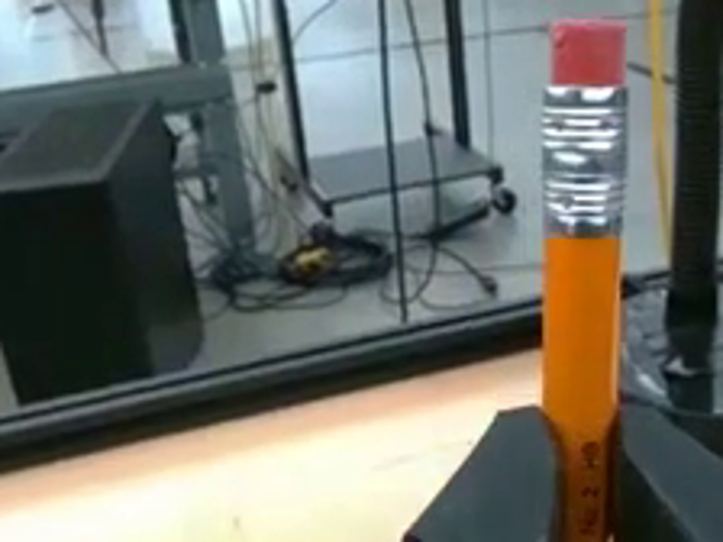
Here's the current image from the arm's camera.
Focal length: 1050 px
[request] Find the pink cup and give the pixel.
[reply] not in the image
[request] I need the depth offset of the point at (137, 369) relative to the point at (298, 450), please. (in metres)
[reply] 1.51
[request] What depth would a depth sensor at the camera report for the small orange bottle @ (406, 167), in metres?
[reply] not found
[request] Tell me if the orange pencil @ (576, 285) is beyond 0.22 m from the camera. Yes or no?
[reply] no
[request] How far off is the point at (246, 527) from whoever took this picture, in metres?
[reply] 0.41
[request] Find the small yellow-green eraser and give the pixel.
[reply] not in view
